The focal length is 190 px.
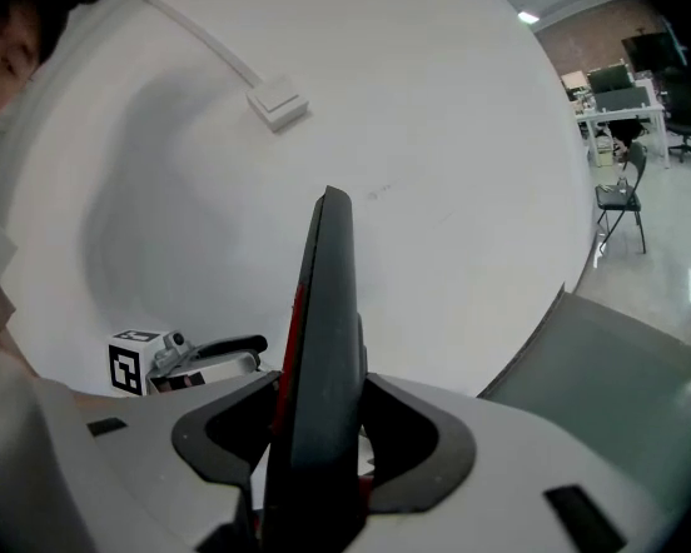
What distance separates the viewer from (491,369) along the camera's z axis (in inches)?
28.31

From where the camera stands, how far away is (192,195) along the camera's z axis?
297 mm

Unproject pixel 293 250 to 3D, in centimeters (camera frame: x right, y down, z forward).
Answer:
(-10.7, -5.4, 38.0)

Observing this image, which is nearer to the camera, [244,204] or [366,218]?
[244,204]

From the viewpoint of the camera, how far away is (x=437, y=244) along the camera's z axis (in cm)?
46.7

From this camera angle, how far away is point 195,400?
0.181 ft

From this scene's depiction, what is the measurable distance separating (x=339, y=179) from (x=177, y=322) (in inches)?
19.48

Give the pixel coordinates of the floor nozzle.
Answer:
(327, 302)

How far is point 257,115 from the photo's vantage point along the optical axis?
29.0 cm

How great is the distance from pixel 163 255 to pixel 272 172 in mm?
299

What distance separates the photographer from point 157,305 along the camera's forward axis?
31.8 cm

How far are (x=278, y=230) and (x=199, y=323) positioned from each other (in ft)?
0.941

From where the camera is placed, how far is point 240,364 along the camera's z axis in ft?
0.570

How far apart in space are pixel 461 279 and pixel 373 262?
29.3 cm

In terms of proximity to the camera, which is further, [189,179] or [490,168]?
[490,168]

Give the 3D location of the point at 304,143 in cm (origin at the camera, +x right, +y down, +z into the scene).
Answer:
(-7.7, -27.0, 33.2)

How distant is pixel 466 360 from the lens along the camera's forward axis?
632mm
